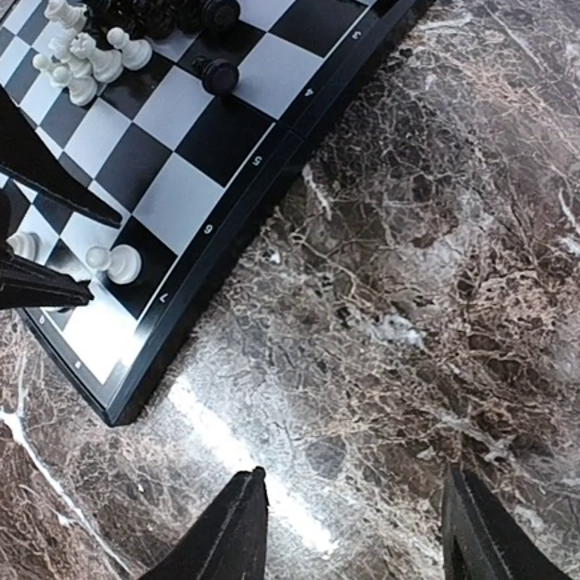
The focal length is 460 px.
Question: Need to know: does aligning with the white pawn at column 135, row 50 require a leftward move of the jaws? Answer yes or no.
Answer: yes

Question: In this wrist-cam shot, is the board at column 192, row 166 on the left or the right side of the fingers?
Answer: My answer: left.

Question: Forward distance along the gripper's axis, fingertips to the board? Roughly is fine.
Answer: 11 centimetres from the fingertips.

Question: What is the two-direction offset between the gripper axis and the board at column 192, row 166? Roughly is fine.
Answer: Move 6 centimetres left and 5 centimetres up.

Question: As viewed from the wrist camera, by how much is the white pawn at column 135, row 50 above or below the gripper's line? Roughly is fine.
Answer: A correction of 10 centimetres up.

